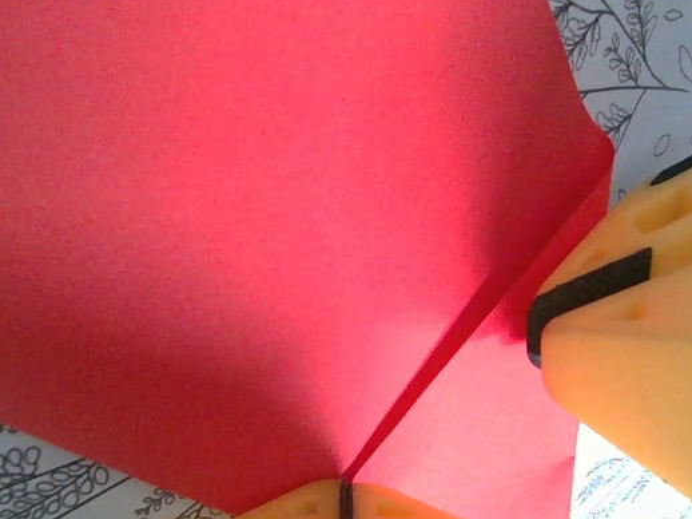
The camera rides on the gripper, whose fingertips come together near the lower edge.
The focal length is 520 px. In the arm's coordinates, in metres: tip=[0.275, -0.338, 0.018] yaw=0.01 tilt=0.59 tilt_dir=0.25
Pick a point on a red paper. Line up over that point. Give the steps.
Red paper: at (205, 222)
Going straight down, the gripper lands at: (338, 501)
Gap right in the image ≈ -0.020 m
Gap up in the image ≈ 0.053 m
Image right, in the arm's axes = (cos(yaw), sin(yaw)) = (cos(0.01), sin(0.01)) = (1.000, 0.010)
Image up, in the arm's axes = (-sin(yaw), cos(yaw)) = (-0.010, 1.000)
Move = gap right · image right + gap up · image up = -0.020 · (1.000, 0.010) + 0.053 · (-0.010, 1.000) = (-0.021, 0.053) m
Goal = tip + move = (0.275, -0.338) + (-0.021, 0.053) = (0.254, -0.285) m
Length of the move = √((-0.021)² + 0.053²) = 0.057 m
Lined up already (within 0.02 m)? 0.057 ≥ 0.02, so no
